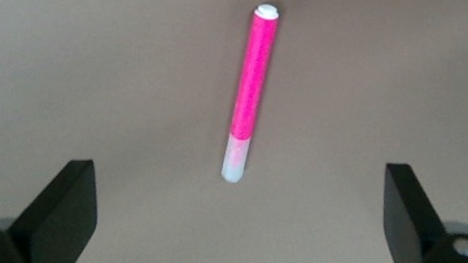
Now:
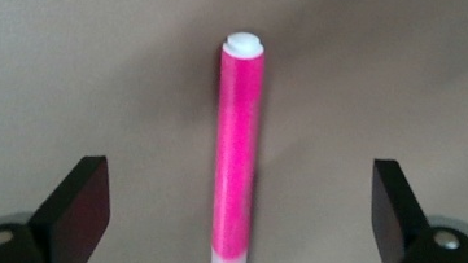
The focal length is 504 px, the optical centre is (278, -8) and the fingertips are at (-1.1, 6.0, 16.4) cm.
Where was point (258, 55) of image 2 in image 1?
[276, 17]
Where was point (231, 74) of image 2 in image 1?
[258, 28]
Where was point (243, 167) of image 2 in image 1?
[257, 84]
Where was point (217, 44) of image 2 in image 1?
[251, 8]
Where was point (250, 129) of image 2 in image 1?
[264, 61]
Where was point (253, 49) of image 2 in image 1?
[273, 14]
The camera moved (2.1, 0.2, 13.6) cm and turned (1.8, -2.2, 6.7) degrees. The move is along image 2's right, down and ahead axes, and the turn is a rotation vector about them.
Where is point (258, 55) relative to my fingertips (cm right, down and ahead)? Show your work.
Same point in image 1: (276, 17)
Lens distortion: small
With the camera's turn undone = (276, 17) rotated by (-1.8, 2.2, -6.7) degrees = (299, 32)
Shift in x = 299 - 258 = 41 px
Pixels from centre = 299 - 278 = 21 px
Depth = (focal length * move right - pixels from centre * move ahead) / shift = (504 * 2.1 - 21 * 13.6) / 41 = (1058.4 - 285.6) / 41 = 772.8 / 41 = 18.8 cm
Right of the camera = (x - centre x) * depth / focal length = (258 - 278) * 18.8 / 504 = -0.7 cm
Down from the camera = (y - centre y) * depth / focal length = (55 - (-8)) * 18.8 / 504 = 2.4 cm
Offset = (right, down, depth) - fingertips = (-0.7, 2.4, 18.8) - (-1.1, 6.0, 16.4) = (0.4, -3.6, 2.4) cm
Between the fingers? no
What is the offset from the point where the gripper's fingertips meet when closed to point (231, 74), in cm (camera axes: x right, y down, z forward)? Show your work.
Same point in image 1: (258, 28)
Lens distortion: small
With the camera's turn undone = (258, 28) rotated by (-1.8, 2.2, -6.7) degrees = (283, 45)
Shift in x = 283 - 231 = 52 px
Pixels from centre = 283 - 278 = 5 px
Depth = (focal length * move right - pixels from centre * move ahead) / shift = (504 * 2.1 - 5 * 13.6) / 52 = (1058.4 - 68) / 52 = 990.4 / 52 = 19.0 cm
Right of the camera = (x - centre x) * depth / focal length = (231 - 278) * 19.0 / 504 = -1.8 cm
Down from the camera = (y - centre y) * depth / focal length = (74 - (-8)) * 19.0 / 504 = 3.1 cm
Offset = (right, down, depth) - fingertips = (-1.8, 3.1, 19.0) - (-1.1, 6.0, 16.4) = (-0.7, -2.9, 2.6) cm
Between the fingers? no
